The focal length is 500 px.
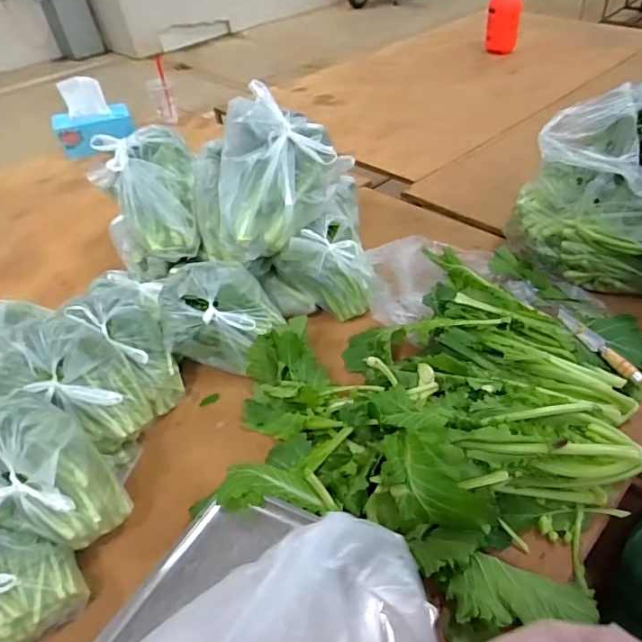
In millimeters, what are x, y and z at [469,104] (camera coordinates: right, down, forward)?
(580, -810, 2013)

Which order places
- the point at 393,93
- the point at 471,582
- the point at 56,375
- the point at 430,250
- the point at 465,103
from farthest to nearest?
the point at 393,93 → the point at 465,103 → the point at 430,250 → the point at 56,375 → the point at 471,582

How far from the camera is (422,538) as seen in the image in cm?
67.0

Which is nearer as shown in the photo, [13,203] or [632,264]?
[632,264]

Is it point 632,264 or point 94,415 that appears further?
point 632,264

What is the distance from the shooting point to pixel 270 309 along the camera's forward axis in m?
1.018

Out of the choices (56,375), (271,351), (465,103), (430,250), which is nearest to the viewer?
(56,375)

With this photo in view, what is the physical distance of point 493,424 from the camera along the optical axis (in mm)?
704

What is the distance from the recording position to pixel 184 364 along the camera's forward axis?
3.488 ft

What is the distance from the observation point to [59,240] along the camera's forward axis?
1.489 m

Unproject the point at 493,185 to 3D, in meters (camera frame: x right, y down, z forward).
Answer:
(0.483, -0.368, 1.412)

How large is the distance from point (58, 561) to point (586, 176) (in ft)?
3.910

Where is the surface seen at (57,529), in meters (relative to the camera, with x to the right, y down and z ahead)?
(-0.353, 0.286, 0.698)

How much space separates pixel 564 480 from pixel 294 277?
2.184 ft

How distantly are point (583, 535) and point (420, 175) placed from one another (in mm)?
1176

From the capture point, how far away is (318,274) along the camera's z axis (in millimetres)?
1070

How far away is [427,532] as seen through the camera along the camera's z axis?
0.672 metres

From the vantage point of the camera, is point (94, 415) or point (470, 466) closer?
point (470, 466)

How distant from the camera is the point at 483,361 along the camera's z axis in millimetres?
905

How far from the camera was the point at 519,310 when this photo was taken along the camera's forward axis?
98.3 cm

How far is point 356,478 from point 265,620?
39.6cm

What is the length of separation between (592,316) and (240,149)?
774 mm

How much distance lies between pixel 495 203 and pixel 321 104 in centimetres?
110.6
